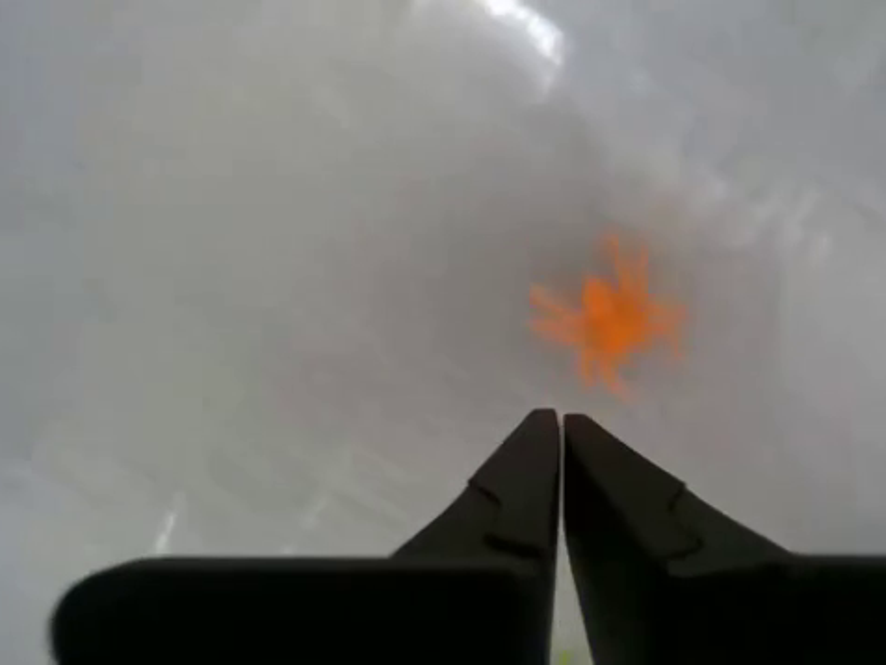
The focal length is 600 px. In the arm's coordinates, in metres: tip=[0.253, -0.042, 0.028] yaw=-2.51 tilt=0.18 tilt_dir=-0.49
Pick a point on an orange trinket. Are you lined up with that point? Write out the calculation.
Orange trinket: at (610, 318)
Where the gripper would land: (567, 402)
Gap right in the image ≈ 0.008 m
Gap up in the image ≈ 0.019 m
Image right, in the arm's axes = (cos(yaw), sin(yaw)) = (cos(-2.51), sin(-2.51)) = (-0.807, -0.590)
Image up, in the arm's axes = (-sin(yaw), cos(yaw)) = (0.590, -0.807)
Move = gap right · image right + gap up · image up = 0.008 · (-0.807, -0.590) + 0.019 · (0.590, -0.807) = (0.005, -0.020) m
Target = tip + move = (0.253, -0.042) + (0.005, -0.020) = (0.258, -0.062) m
Distance to move = √(0.005² + (-0.020)²) = 0.021 m
Lined up (within 0.02 m)? 0.021 ≥ 0.02, so no
